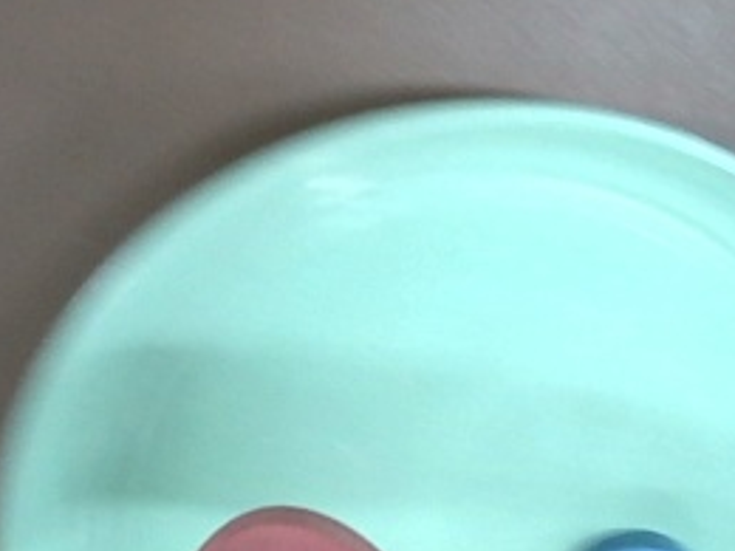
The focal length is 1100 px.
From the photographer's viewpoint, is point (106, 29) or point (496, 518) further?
point (496, 518)

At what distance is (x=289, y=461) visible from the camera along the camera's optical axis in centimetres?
23.3

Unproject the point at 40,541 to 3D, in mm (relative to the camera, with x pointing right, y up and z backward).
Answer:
(-67, -54, -221)

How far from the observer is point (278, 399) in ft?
0.754

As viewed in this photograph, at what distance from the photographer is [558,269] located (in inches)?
8.84

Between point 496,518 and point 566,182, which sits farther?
point 496,518

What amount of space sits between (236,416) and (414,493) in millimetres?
42

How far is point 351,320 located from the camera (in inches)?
8.91

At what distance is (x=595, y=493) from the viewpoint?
0.776ft

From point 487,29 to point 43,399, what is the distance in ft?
0.372

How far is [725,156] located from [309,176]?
7.8cm

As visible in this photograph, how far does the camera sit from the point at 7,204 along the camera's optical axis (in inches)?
8.85

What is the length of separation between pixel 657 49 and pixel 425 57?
0.152ft

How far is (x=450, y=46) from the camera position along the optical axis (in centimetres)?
21.9

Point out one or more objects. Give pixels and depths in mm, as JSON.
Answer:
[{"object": "mint green plate", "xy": [496, 320], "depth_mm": 227}]

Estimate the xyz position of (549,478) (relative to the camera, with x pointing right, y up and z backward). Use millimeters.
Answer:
(39, -44, -236)

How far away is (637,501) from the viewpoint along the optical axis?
237mm
